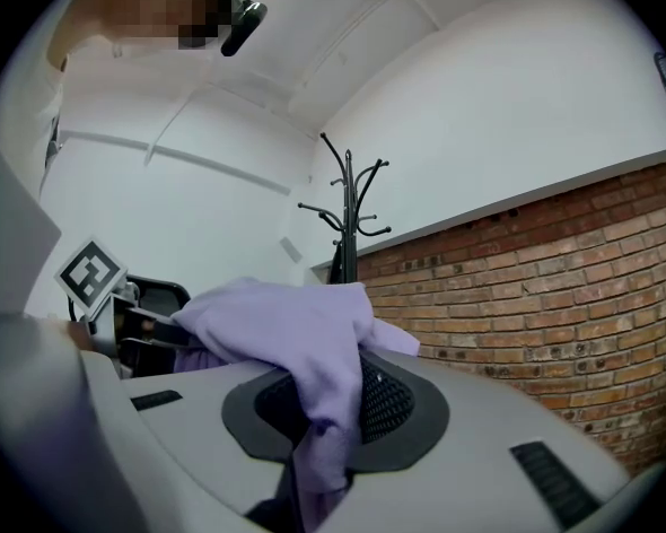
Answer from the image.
sensor-to-rack distance: 55.4 cm.
farther target (pixel (312, 269), pixel (419, 305)): Pixel (312, 269).
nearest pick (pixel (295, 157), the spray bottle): Not in this picture.
